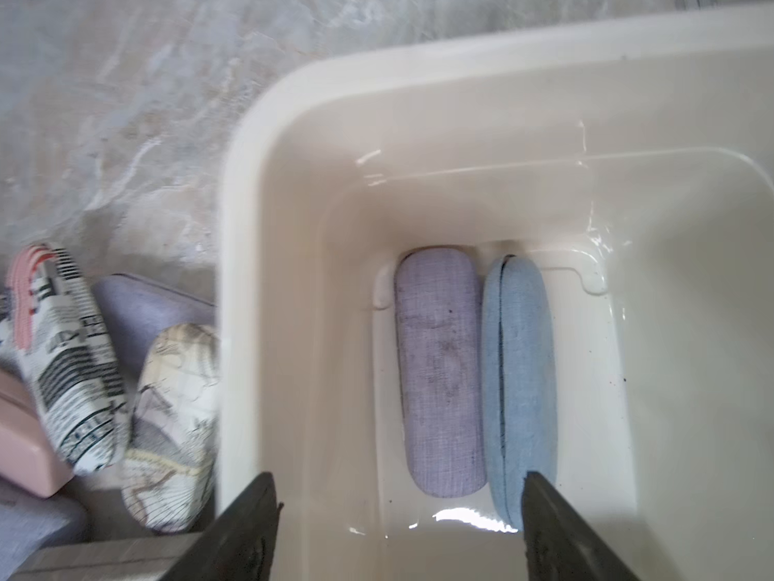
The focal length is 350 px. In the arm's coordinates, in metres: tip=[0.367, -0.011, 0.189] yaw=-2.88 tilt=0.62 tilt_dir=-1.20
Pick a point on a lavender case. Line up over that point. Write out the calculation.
Lavender case: pixel (437, 374)
Spot straight below the gripper: (412, 405)
Gap right in the picture ≈ 0.017 m
Gap up in the picture ≈ 0.019 m
Picture right, in the arm's axes = (cos(yaw), sin(yaw)) = (cos(-2.88), sin(-2.88)) = (-0.966, -0.259)
Picture up, in the arm's axes = (-sin(yaw), cos(yaw)) = (0.259, -0.966)
Move = gap right · picture right + gap up · picture up = 0.017 · (-0.966, -0.259) + 0.019 · (0.259, -0.966) = (-0.012, -0.023) m
New position = tip + move = (0.367, -0.011) + (-0.012, -0.023) = (0.355, -0.034) m
Length of the move = √((-0.012)² + (-0.023)²) = 0.026 m
Lined up already (within 0.02 m)? 0.026 ≥ 0.02, so no
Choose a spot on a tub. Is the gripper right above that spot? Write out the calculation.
Tub: pixel (230, 304)
Spot straight below the gripper: (412, 405)
Gap right in the picture ≈ -0.052 m
Gap up in the picture ≈ 0.047 m
Picture right, in the arm's axes = (cos(yaw), sin(yaw)) = (cos(-2.88), sin(-2.88)) = (-0.966, -0.259)
Picture up, in the arm's axes = (-sin(yaw), cos(yaw)) = (0.259, -0.966)
Move = gap right · picture right + gap up · picture up = -0.052 · (-0.966, -0.259) + 0.047 · (0.259, -0.966) = (0.062, -0.032) m
New position = tip + move = (0.367, -0.011) + (0.062, -0.032) = (0.429, -0.043) m
Length of the move = √(0.062² + (-0.032)²) = 0.070 m
Lined up (within 0.02 m)? 0.070 ≥ 0.02, so no
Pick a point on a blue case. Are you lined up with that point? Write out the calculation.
Blue case: pixel (520, 390)
Spot straight below the gripper: (412, 405)
Gap right in the picture ≈ 0.067 m
Gap up in the picture ≈ 0.012 m
Picture right, in the arm's axes = (cos(yaw), sin(yaw)) = (cos(-2.88), sin(-2.88)) = (-0.966, -0.259)
Picture up, in the arm's axes = (-sin(yaw), cos(yaw)) = (0.259, -0.966)
Move = gap right · picture right + gap up · picture up = 0.067 · (-0.966, -0.259) + 0.012 · (0.259, -0.966) = (-0.062, -0.029) m
New position = tip + move = (0.367, -0.011) + (-0.062, -0.029) = (0.305, -0.040) m
Length of the move = √((-0.062)² + (-0.029)²) = 0.068 m
Lined up (within 0.02 m)? 0.068 ≥ 0.02, so no
